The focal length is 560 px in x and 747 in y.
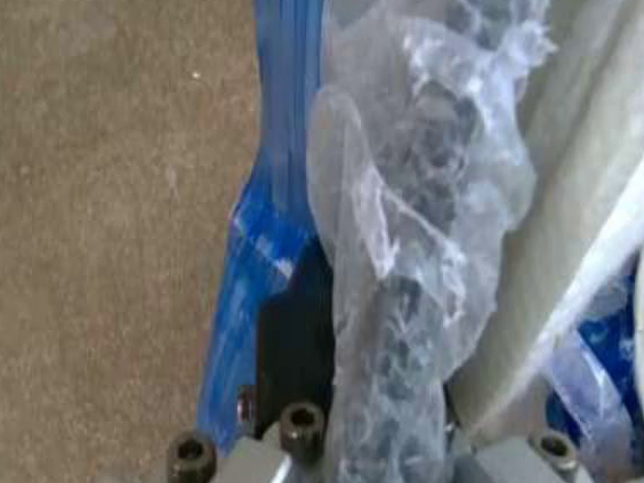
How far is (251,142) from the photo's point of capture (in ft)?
1.64

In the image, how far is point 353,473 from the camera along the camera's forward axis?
0.09 metres

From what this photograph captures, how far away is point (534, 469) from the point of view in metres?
0.09

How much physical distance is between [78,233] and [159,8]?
0.18 meters

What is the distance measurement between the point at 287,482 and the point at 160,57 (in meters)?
0.47

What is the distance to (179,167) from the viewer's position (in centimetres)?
48.5

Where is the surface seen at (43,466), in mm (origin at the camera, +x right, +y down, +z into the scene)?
(-210, 127, 398)

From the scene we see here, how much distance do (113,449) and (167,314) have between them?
0.09m

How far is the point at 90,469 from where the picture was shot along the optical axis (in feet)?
1.32

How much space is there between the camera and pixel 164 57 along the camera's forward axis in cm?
51.6

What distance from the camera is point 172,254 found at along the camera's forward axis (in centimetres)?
46.2

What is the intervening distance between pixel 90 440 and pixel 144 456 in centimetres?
4.2

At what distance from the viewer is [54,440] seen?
1.327 feet

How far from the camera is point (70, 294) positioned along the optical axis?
438 millimetres

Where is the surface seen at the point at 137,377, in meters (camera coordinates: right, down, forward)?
(-0.147, 0.081, 0.429)

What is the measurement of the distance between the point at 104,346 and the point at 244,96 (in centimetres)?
20.9

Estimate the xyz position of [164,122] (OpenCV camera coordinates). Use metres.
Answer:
(-0.141, -0.080, 0.496)
